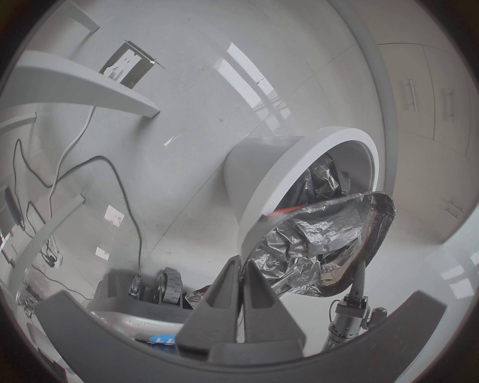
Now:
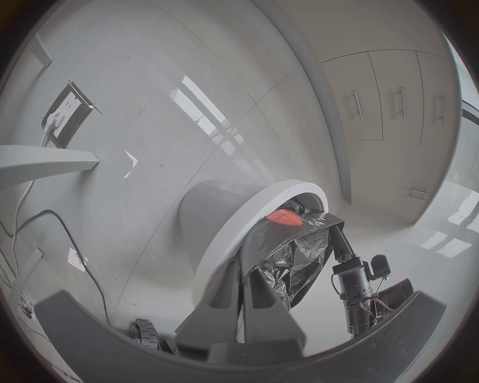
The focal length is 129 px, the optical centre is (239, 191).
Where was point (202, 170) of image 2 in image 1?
[258, 130]
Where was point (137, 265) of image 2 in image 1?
[181, 213]
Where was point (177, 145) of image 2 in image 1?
[237, 102]
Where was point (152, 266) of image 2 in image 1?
[195, 216]
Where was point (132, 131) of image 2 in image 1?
[194, 85]
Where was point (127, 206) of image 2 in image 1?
[183, 155]
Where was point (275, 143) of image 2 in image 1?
[329, 117]
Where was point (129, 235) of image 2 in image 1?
[180, 182]
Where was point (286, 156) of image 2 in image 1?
hidden
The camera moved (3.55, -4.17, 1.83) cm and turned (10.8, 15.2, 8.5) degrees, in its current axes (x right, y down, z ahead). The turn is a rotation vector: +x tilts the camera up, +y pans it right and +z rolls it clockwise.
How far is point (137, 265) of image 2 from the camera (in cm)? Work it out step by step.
In image 1: (181, 213)
Lens distortion: too large to triangulate
Estimated depth ≈ 25.0 cm
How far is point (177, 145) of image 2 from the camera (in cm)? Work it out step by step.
In image 1: (237, 102)
Lens distortion: too large to triangulate
Estimated depth ≈ 26.6 cm
